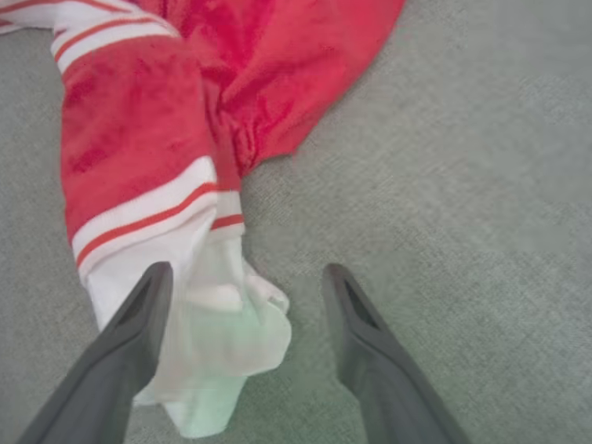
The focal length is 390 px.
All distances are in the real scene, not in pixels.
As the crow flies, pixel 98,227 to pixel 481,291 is 14.9 cm.
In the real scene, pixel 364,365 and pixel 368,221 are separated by 9.6 cm, point to point.
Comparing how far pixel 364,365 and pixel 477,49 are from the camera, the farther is pixel 477,49.
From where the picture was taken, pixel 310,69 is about 17.1 cm away.
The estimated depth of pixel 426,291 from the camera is 16.6 cm.
